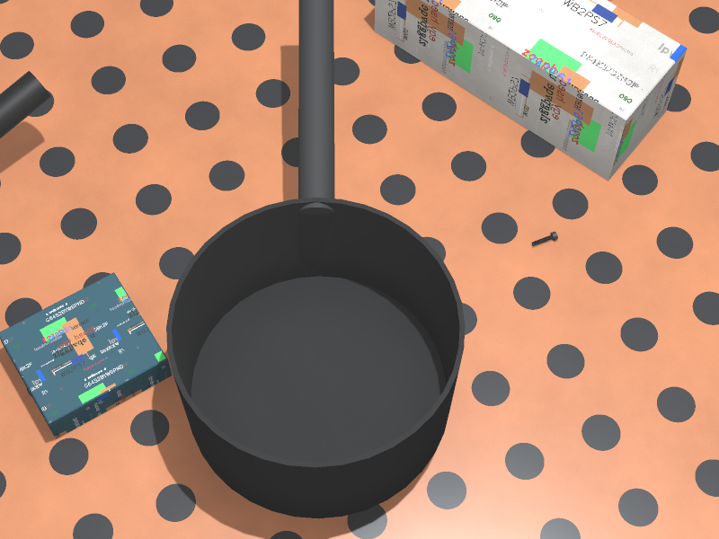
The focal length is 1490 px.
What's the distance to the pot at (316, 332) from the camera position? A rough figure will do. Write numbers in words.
Thirty-seven inches.
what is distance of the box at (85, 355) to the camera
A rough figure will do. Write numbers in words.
Thirty-six inches.
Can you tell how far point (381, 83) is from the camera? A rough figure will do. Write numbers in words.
Forty-one inches.
